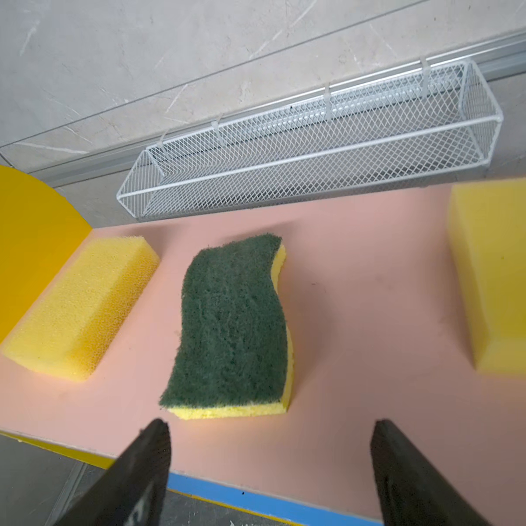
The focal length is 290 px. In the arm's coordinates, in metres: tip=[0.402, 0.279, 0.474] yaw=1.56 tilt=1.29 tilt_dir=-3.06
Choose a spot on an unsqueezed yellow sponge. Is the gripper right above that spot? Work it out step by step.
Unsqueezed yellow sponge: pixel (60, 338)
Spot straight below the gripper: (305, 477)
Offset right in the image ≈ -0.158 m
Offset up in the image ≈ 0.081 m
Image right, in the arm's axes = (cos(yaw), sin(yaw)) = (cos(1.56), sin(1.56)) = (0.011, 1.000)
Image up, in the arm's axes = (-sin(yaw), cos(yaw)) = (-1.000, 0.011)
Move = offset right · image right + offset up · image up = -0.158 · (0.011, 1.000) + 0.081 · (-1.000, 0.011) = (-0.083, -0.157) m
Goal = tip + move = (0.402, 0.279) + (-0.083, -0.157) = (0.319, 0.122) m
Length of the move = √((-0.083)² + (-0.157)²) = 0.178 m
Lined up (within 0.02 m)? 0.178 ≥ 0.02, so no
